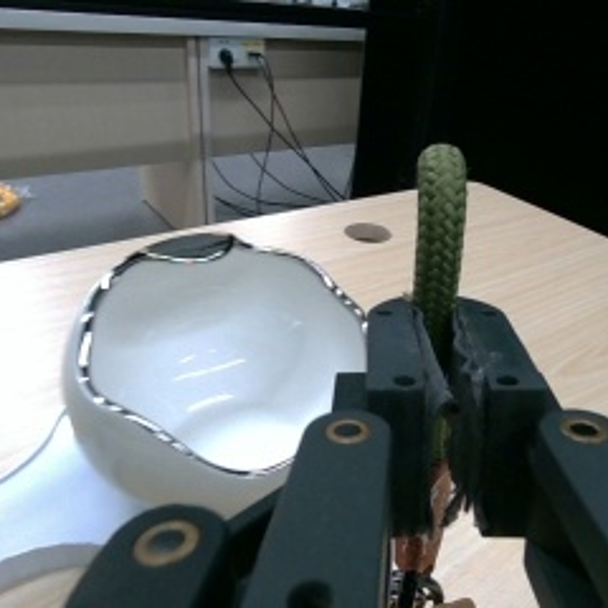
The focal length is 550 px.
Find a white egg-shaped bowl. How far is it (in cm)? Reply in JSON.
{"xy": [219, 335], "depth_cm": 29.2}
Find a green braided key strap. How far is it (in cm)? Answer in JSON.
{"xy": [442, 163], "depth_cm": 10.2}
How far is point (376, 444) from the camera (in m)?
0.07
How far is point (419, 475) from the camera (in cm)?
8.1
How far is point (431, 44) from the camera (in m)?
1.36
